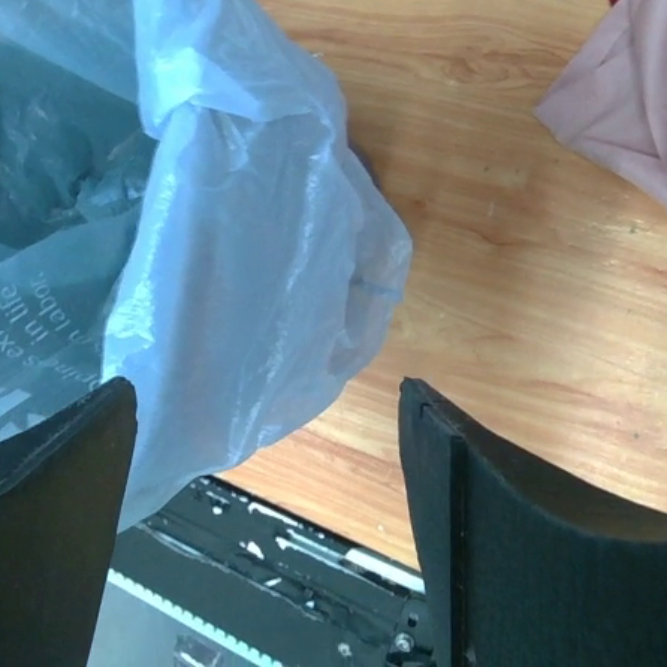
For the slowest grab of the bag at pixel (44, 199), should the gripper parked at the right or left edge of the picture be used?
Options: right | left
right
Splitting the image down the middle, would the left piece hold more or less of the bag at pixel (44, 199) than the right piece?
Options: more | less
more
